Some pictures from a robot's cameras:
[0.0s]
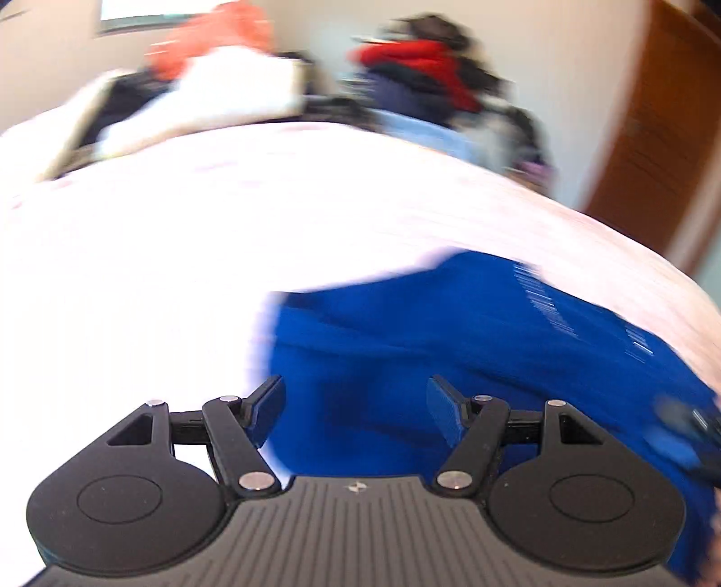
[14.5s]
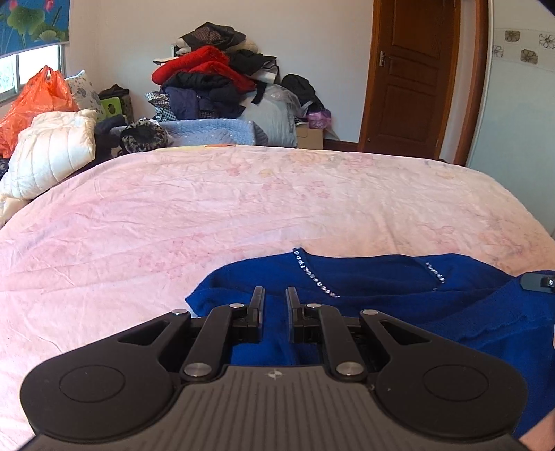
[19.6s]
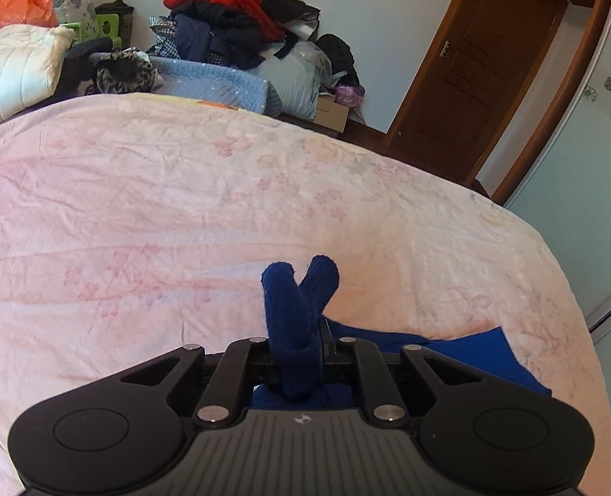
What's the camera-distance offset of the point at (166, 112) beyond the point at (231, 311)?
19.9 cm

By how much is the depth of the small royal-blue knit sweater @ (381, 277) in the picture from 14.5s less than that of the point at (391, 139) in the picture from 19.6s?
188.3 cm

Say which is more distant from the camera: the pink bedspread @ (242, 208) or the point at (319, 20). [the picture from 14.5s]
the point at (319, 20)

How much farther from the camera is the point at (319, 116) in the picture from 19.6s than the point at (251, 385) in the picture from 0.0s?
150.9 cm

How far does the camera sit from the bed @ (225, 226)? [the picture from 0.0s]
33.3 cm

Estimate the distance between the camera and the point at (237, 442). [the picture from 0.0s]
7.4 cm

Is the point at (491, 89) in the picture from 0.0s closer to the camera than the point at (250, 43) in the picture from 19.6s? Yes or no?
no

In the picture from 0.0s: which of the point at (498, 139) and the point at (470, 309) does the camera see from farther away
the point at (498, 139)

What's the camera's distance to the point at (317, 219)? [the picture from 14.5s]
39.6 cm

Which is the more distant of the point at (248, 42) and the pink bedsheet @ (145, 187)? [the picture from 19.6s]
the point at (248, 42)

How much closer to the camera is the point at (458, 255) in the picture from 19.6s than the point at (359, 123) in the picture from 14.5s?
174.9 cm

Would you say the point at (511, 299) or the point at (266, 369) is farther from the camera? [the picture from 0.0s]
the point at (511, 299)

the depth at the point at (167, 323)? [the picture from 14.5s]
8.5 cm

